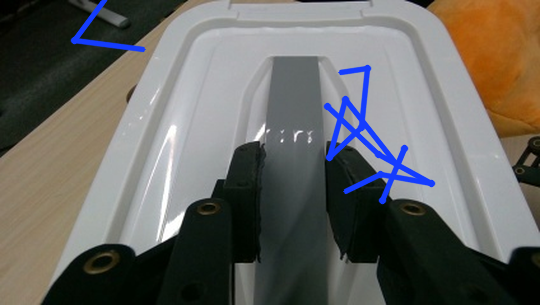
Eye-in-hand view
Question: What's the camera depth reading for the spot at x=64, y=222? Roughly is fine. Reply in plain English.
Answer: Relative to the camera, the spot at x=64, y=222 sits at a depth of 251 millimetres.

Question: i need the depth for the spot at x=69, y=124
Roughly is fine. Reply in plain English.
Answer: Looking through the camera, the spot at x=69, y=124 is about 316 millimetres away.

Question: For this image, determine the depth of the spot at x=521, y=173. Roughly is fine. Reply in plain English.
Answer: As far as I can tell, the spot at x=521, y=173 is 185 millimetres from the camera.

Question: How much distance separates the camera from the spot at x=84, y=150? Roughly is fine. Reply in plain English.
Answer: From where the picture was taken, the spot at x=84, y=150 is about 294 millimetres away.

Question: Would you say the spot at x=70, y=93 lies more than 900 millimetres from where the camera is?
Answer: yes

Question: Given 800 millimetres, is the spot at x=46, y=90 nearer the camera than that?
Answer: no

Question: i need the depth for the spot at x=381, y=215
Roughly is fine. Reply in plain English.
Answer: The depth of the spot at x=381, y=215 is 74 millimetres.

